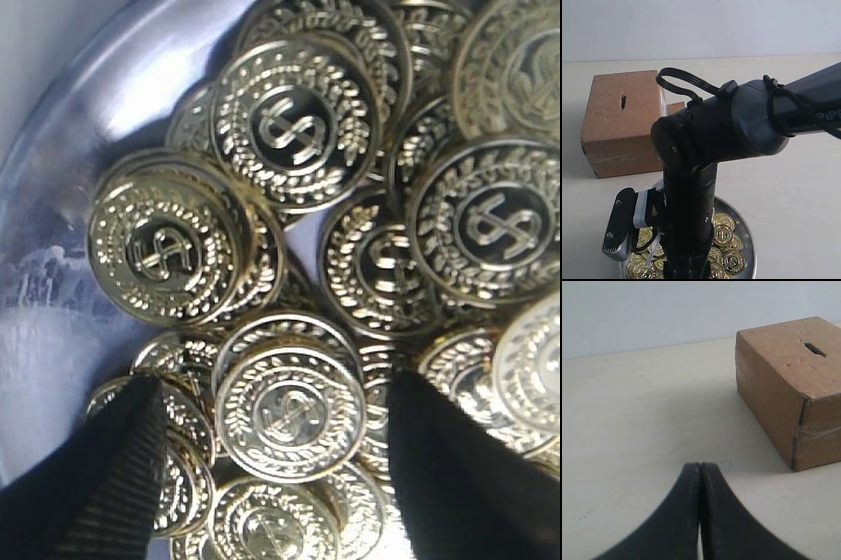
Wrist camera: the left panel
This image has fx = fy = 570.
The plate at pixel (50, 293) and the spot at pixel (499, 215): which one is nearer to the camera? the spot at pixel (499, 215)
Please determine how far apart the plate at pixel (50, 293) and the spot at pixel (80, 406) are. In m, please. ~0.031m
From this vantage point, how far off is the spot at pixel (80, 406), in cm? ~14.4cm
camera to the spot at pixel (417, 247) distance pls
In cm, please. ~11.4cm
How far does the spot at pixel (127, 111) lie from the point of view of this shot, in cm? ~11.6cm
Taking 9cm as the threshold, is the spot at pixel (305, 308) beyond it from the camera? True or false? true
